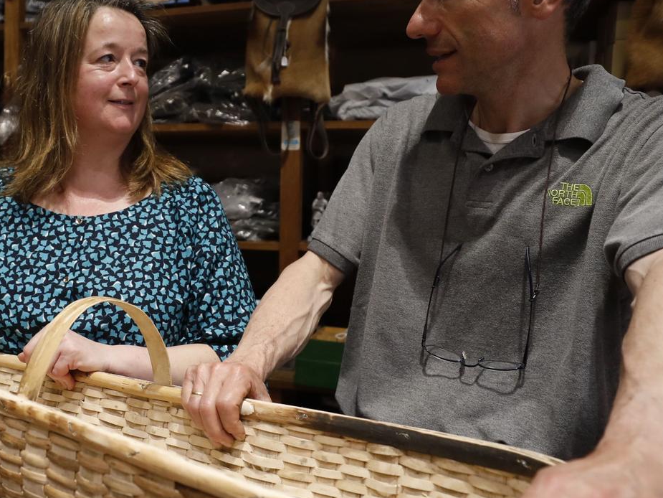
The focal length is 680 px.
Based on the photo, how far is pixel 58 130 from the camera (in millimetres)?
1491

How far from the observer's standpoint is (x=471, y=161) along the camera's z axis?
4.03ft

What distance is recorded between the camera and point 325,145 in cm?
227

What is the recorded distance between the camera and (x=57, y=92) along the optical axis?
4.88 feet

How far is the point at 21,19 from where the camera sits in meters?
2.45

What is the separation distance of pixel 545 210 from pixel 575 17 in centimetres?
31

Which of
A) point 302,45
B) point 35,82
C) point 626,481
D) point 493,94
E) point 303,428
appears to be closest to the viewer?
point 626,481

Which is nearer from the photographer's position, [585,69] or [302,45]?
[585,69]

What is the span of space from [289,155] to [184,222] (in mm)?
831

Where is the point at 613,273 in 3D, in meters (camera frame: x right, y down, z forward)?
(0.40, 0.04, 1.07)

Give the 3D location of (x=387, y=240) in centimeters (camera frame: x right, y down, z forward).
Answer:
(9, -1, 124)

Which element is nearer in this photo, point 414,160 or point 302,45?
point 414,160

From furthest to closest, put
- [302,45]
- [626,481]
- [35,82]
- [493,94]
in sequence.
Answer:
1. [302,45]
2. [35,82]
3. [493,94]
4. [626,481]

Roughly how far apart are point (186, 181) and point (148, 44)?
0.35m

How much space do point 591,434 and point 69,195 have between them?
114 centimetres

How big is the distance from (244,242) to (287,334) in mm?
1263

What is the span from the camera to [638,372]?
26.6 inches

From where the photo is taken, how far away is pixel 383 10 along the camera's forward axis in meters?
2.32

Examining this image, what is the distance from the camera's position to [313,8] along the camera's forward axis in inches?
84.5

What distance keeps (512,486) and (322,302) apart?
1.95 feet

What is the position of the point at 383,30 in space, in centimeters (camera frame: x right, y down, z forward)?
(17, -79, 255)

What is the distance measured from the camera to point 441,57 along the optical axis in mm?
1150

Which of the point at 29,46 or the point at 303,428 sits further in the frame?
the point at 29,46
